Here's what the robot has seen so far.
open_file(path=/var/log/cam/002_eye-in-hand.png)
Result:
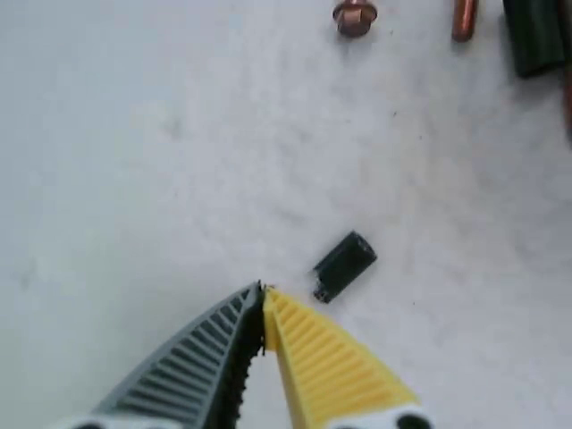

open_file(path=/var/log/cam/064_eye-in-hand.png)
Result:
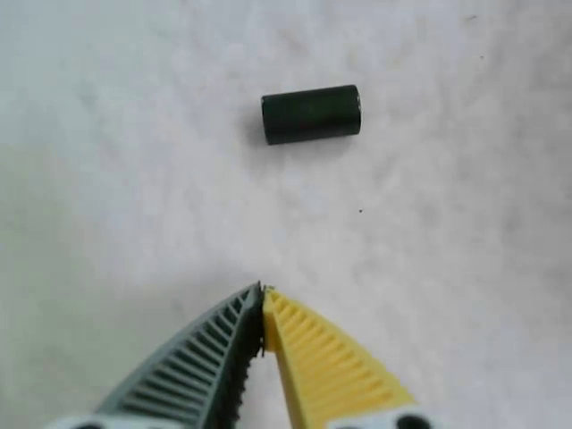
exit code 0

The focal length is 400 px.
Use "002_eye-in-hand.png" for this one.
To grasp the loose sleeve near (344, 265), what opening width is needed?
1.8 cm
